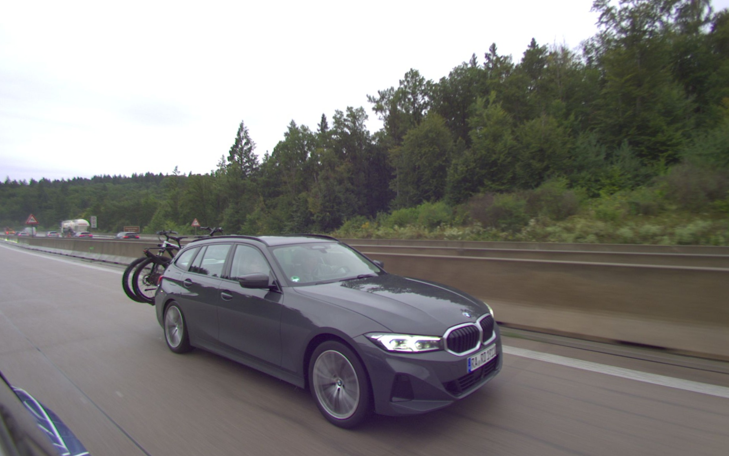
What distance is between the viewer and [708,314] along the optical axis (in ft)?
15.2

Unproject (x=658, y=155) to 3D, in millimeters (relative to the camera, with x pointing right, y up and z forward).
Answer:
(36117, 8693, 48813)

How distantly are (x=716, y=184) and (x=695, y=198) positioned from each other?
4.18 ft

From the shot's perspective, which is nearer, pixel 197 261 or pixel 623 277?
pixel 623 277

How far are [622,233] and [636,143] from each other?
87.2 ft

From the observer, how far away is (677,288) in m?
4.82

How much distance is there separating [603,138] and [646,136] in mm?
3971

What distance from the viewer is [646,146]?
140 feet

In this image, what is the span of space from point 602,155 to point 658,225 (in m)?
19.2

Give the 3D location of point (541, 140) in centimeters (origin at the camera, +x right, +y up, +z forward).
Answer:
(1913, 925, 4293)

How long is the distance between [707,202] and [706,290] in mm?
24328

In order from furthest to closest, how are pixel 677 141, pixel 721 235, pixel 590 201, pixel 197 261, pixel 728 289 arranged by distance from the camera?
pixel 677 141 > pixel 590 201 > pixel 721 235 > pixel 197 261 > pixel 728 289

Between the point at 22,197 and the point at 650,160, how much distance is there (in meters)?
67.6

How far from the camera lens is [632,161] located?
128 feet

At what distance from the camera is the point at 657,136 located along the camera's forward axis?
137 ft

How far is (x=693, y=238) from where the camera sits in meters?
21.4

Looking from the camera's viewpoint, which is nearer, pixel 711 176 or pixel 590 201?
pixel 711 176

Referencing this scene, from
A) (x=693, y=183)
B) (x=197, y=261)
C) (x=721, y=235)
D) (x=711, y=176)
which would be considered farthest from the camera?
(x=711, y=176)

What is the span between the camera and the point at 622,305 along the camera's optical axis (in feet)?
16.8

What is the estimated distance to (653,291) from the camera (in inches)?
195

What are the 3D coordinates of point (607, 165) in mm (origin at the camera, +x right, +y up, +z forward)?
(24605, 6198, 40157)

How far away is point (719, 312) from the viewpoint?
15.0ft

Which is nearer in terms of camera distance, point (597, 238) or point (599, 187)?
point (597, 238)
